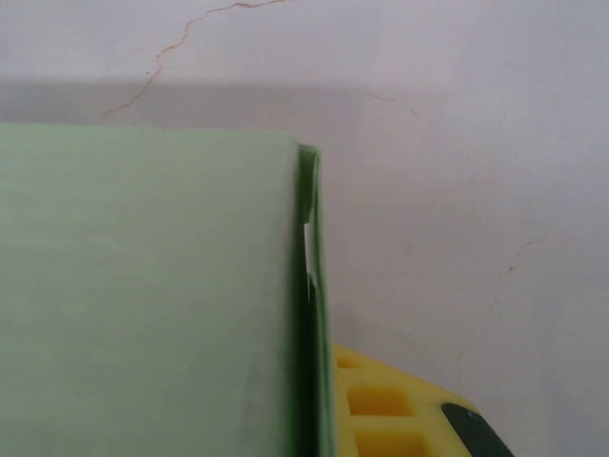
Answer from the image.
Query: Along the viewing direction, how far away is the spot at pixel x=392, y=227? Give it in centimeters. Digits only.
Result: 14.2
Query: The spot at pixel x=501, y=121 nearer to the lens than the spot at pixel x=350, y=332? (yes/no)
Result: No.
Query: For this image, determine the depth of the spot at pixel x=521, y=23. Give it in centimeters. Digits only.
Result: 16.7
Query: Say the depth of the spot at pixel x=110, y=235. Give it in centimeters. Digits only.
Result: 14.7
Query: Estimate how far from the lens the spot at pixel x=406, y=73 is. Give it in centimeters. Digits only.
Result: 16.1
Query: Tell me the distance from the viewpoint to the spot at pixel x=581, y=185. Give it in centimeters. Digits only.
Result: 14.4
